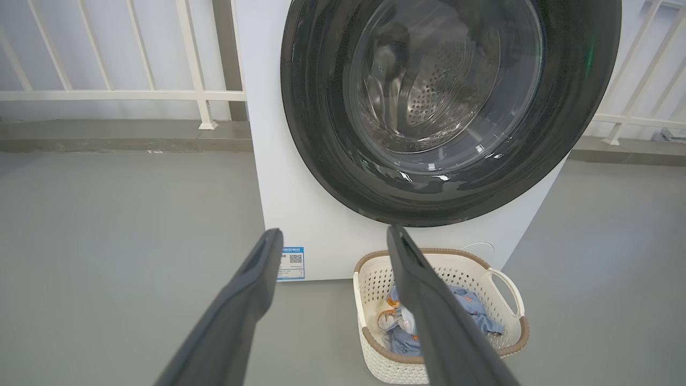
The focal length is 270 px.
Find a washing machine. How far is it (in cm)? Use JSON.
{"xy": [425, 98], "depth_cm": 44.3}
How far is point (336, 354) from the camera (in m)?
0.49
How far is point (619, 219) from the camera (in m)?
0.92
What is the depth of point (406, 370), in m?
0.39
